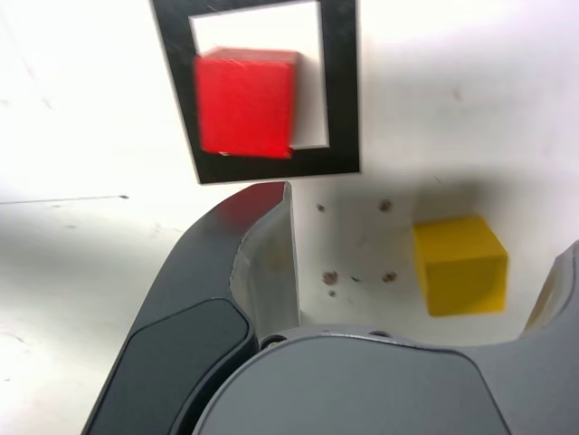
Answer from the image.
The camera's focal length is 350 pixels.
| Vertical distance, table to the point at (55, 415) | 0 inches. |
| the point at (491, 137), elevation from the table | 0 inches. |
